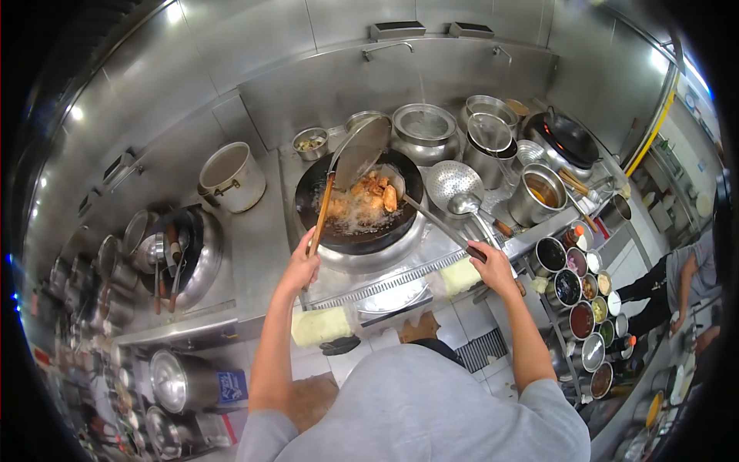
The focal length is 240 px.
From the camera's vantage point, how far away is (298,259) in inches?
19.02

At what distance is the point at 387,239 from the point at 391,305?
222 millimetres

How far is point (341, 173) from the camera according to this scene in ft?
2.556

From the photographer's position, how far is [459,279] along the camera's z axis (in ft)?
2.511

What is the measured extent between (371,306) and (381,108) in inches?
41.31

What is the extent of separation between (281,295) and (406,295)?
445 mm

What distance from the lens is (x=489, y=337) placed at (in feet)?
4.561

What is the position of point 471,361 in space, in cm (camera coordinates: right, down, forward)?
(67.6, 88.7, 133.4)

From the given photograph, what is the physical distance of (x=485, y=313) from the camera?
146.4 cm

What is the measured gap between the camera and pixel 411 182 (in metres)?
0.817

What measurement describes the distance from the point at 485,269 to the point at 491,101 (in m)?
1.258

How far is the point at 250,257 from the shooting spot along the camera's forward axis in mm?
857

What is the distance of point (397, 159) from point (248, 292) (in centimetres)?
79.0

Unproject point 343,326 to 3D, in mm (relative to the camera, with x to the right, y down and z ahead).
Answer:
(-99, 313, 734)

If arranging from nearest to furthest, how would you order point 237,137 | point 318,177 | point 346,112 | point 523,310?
point 523,310 < point 318,177 < point 237,137 < point 346,112

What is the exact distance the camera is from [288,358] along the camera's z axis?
0.413m

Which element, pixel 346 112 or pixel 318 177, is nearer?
pixel 318 177

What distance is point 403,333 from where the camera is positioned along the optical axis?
1.511m

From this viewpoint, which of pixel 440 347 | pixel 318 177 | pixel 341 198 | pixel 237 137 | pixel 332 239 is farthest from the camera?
pixel 237 137

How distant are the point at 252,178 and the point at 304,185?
0.991 ft

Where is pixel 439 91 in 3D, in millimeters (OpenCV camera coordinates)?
(475, -997, 1427)

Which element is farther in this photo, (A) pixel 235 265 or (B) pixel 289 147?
(B) pixel 289 147
